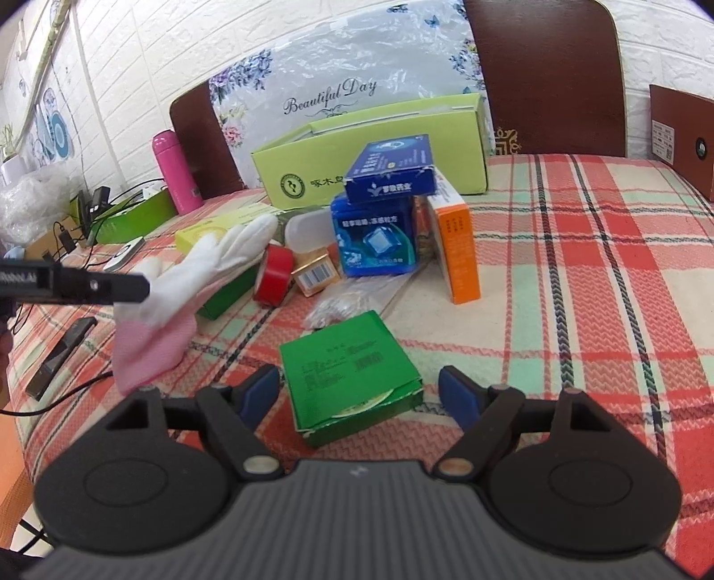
Prompt: The plaid tablecloth @ [580, 290] — depth? Measure in mm. Digits only.
Response: 182

Prompt: From where the camera is, is the flat green box @ [348, 370] the more distant one compared to the glove @ [197, 286]?
Response: no

Prompt: Estimate the camera's range to the spot at pixel [432, 217]. Measure in mm. Digits only.
Response: 193

Prompt: Give me the depth of the spot at pixel [295, 12]. Measure in mm. Digits only.
Response: 400

Prompt: The spot at pixel [129, 236] is how far from the camera? Measure in mm. Digits only.
Response: 599

Prompt: How much is the distance from the glove @ [197, 286] to the spot at pixel [129, 236]? Measure in mm. Digits only.
Response: 564

Prompt: Of the spot at pixel [479, 70] and the spot at pixel [204, 289], is the latter farther from the camera?
Response: no

Prompt: Range to the spot at pixel [467, 416]? Measure in mm. Digits only.
Response: 100

